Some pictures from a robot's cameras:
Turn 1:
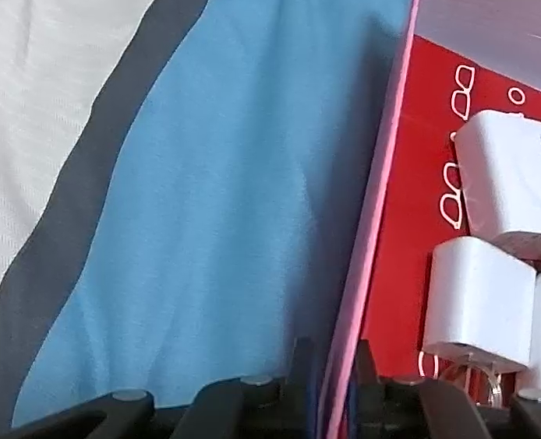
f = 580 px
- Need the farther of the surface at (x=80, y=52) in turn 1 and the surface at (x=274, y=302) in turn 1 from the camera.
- The surface at (x=80, y=52) in turn 1 is further away.
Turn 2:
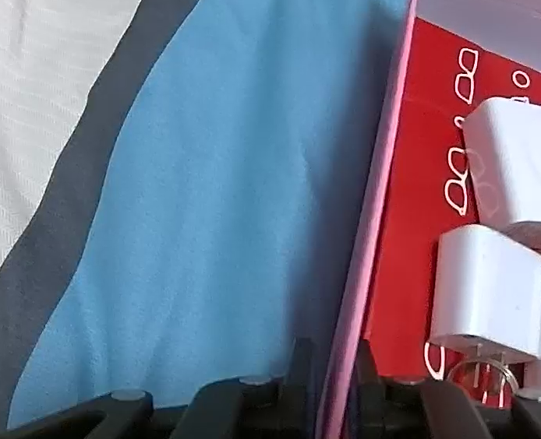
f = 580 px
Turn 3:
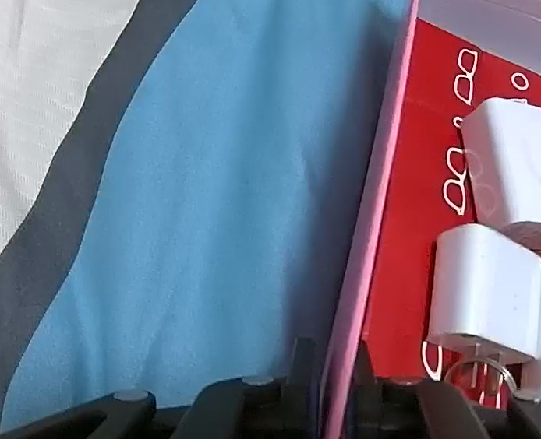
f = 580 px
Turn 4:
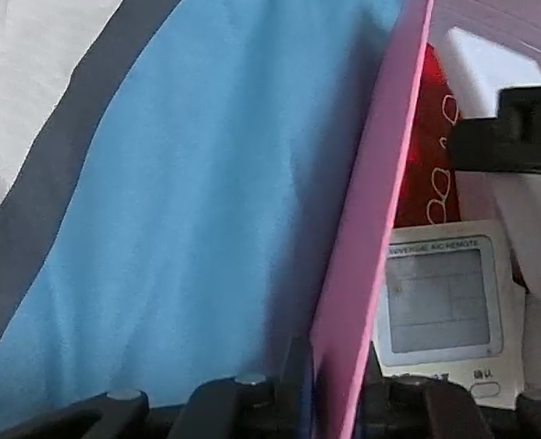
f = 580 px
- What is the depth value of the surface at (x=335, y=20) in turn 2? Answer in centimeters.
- Around 31.4cm.
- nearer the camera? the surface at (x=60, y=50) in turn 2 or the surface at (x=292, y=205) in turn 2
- The surface at (x=292, y=205) in turn 2 sits closer.
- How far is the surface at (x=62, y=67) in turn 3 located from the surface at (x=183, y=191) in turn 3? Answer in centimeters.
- Somewhere around 10.2cm.
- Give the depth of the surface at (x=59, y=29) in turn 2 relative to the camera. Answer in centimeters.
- Around 30.1cm.
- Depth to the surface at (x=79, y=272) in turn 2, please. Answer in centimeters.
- I'd say 23.4cm.
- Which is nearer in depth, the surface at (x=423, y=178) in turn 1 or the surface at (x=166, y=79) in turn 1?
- The surface at (x=423, y=178) in turn 1 is closest.
